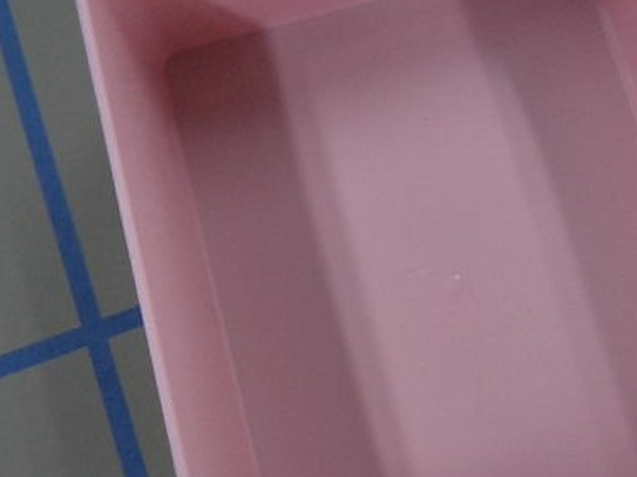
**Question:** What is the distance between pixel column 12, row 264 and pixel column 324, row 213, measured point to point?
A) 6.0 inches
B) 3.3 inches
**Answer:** A) 6.0 inches

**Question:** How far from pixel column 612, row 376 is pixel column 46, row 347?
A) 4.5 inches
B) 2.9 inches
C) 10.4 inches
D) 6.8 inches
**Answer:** C) 10.4 inches

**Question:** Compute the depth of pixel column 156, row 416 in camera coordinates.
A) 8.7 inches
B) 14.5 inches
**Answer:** B) 14.5 inches

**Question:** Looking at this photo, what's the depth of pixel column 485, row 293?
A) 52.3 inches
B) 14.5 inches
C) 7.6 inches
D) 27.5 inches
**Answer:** B) 14.5 inches

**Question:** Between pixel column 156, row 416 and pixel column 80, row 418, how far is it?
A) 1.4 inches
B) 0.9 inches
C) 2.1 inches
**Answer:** A) 1.4 inches

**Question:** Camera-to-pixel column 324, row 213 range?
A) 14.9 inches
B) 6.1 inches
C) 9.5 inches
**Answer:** A) 14.9 inches

